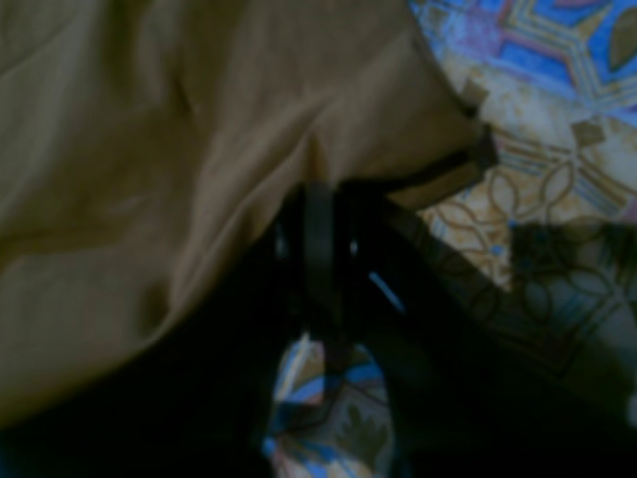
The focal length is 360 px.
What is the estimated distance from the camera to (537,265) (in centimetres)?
10.6

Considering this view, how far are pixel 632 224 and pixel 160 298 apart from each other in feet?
0.485

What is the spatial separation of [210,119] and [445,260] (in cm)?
8.9

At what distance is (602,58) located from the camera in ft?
0.328

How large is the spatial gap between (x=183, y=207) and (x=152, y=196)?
0.51 inches

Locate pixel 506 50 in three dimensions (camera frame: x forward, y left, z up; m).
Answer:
(0.106, -0.056, 0.056)

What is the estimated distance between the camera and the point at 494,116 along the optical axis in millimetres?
107

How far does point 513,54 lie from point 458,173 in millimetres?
39

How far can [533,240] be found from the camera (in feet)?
0.347

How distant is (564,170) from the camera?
0.339 ft

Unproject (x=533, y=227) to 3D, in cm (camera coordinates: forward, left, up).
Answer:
(10.6, -6.4, 0.3)

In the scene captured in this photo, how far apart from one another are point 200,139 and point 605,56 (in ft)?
0.410

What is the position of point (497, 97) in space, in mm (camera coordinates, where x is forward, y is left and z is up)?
(107, -54, 42)

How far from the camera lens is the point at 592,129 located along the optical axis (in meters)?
0.101

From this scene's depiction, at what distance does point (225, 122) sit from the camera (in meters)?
0.120

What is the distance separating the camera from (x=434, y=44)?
0.110 metres

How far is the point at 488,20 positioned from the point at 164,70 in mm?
104

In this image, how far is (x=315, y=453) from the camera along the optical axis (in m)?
0.122
